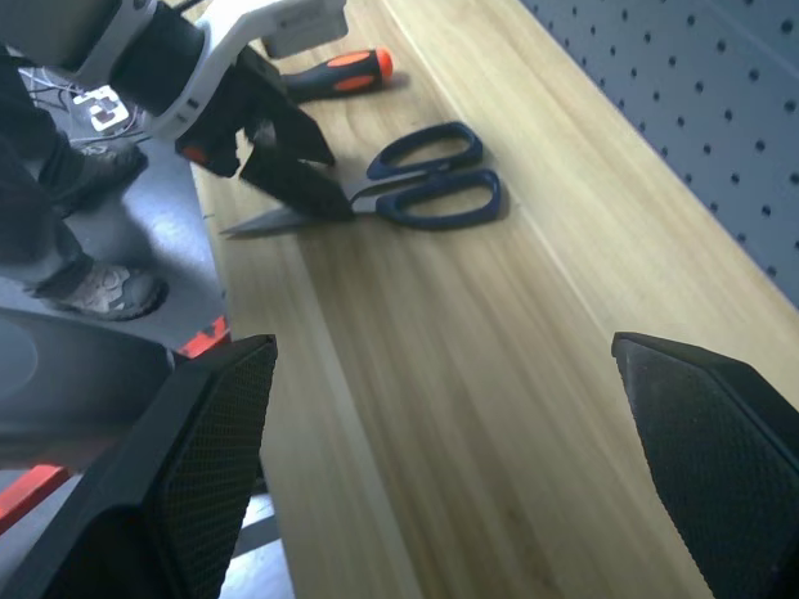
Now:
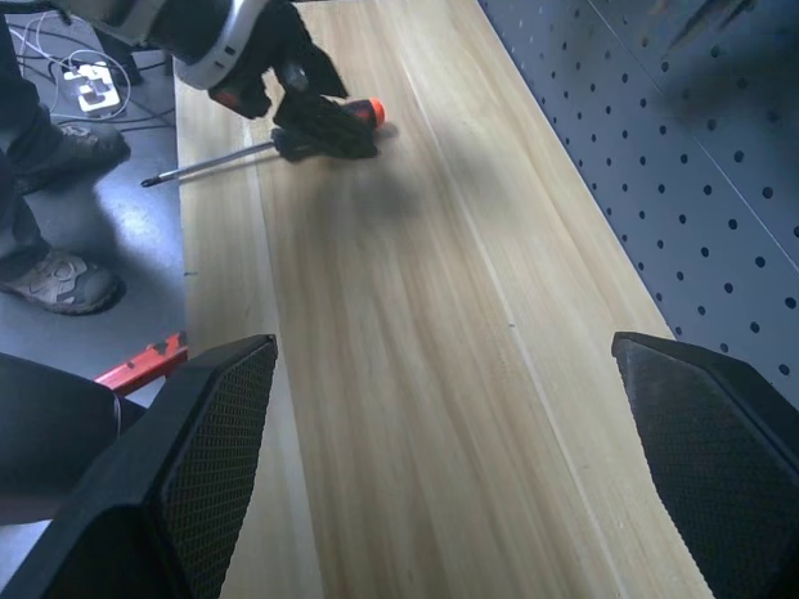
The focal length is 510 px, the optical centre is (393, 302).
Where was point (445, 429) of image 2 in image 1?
[465, 309]
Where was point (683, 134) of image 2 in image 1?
out of view
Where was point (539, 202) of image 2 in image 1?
[528, 91]
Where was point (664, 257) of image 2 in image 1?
[658, 111]
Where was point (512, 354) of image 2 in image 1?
[520, 232]
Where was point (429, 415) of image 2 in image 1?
[448, 300]
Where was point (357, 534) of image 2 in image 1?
[396, 411]
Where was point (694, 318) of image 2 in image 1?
[696, 162]
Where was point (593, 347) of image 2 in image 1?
[600, 213]
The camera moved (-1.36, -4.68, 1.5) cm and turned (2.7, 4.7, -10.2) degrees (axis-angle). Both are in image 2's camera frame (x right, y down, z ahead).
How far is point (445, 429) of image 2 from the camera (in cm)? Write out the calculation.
In image 1: (465, 309)
Lens distortion: small
Corrected for the turn = (465, 309) rotated by (-2.7, -4.7, 10.2) degrees = (419, 342)
Parallax in y = 342 - 429 = -87 px
Pixels from centre = 342 - 302 = 40 px
Depth = (focal length * move down - pixels from centre * move ahead) / parallax = (510 * (-4.68) - 40 * 1.5) / (-87) = (-2386.8 - 60) / (-87) = -2446.8 / (-87) = 28.1 cm
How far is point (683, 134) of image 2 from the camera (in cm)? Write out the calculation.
In image 1: out of view, so can't triangulate
Depth by eye ≈ 28.2 cm
